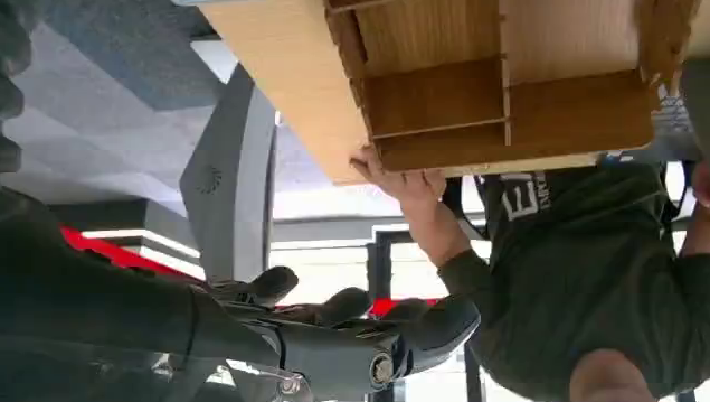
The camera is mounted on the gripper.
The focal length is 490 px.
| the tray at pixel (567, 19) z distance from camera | 32 centimeters. |
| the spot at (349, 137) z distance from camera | 63 centimeters. |
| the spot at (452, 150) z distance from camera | 36 centimeters. |
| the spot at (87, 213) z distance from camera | 330 centimeters. |
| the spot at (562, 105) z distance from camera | 35 centimeters. |
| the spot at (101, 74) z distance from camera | 181 centimeters. |
